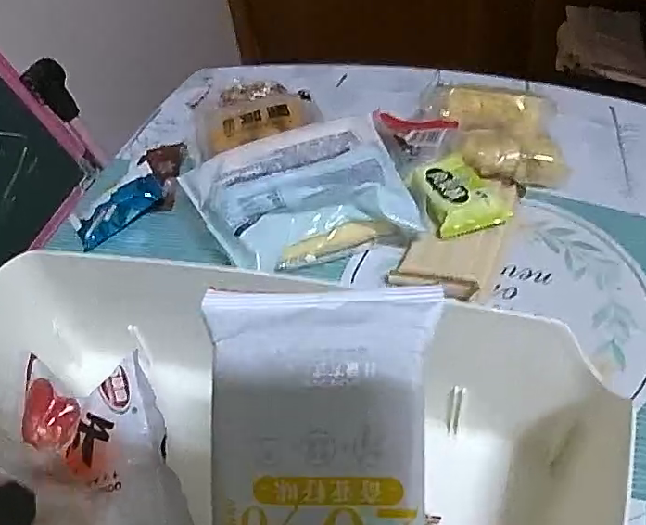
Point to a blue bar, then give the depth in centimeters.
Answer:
(119,209), 42.7 centimeters

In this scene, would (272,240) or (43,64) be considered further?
(43,64)

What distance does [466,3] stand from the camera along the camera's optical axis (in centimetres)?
142.2

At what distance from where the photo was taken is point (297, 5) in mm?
1589

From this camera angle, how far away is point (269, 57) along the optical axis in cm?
175.2

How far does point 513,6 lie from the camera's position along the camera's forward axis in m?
1.378

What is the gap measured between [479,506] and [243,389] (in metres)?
0.182

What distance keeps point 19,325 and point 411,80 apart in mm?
433

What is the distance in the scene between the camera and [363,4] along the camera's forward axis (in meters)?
1.525

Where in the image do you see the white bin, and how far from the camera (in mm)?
[535,337], 213 mm

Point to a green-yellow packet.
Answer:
(462,189)

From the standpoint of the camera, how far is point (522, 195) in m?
0.398

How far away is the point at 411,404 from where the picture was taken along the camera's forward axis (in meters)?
0.106

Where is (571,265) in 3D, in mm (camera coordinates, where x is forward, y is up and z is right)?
(349, 5, 161)

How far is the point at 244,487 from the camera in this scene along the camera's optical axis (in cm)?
9.9

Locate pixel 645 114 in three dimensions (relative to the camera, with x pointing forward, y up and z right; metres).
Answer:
(0.495, 0.171, 0.315)

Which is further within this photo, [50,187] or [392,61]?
[392,61]

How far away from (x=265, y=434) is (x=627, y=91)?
121.1 centimetres

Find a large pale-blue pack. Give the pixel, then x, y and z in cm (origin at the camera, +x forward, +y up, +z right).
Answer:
(305, 181), at (36.5, 5.3, -1.1)

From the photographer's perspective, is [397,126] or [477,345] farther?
[397,126]

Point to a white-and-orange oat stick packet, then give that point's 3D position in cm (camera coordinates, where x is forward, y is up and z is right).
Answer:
(318,494), at (9.7, -4.2, -0.1)

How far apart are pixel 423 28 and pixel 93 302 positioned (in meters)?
1.472
